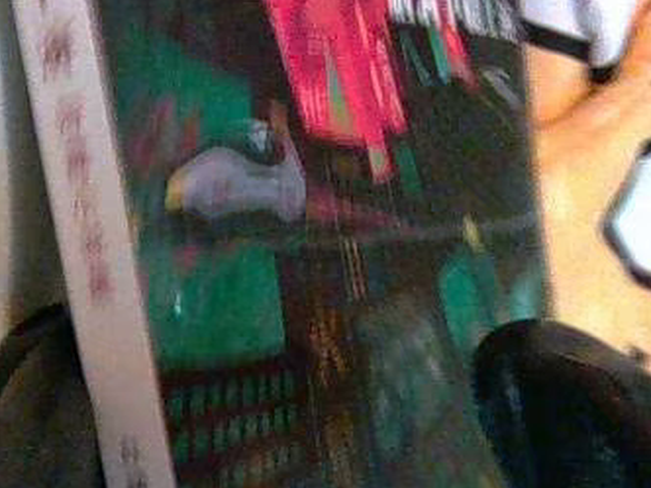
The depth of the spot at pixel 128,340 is 76 mm.
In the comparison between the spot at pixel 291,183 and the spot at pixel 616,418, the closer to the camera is the spot at pixel 616,418.
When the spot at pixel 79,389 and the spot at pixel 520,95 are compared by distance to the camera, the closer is the spot at pixel 79,389.
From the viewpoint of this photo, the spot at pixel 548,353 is 91 mm away.
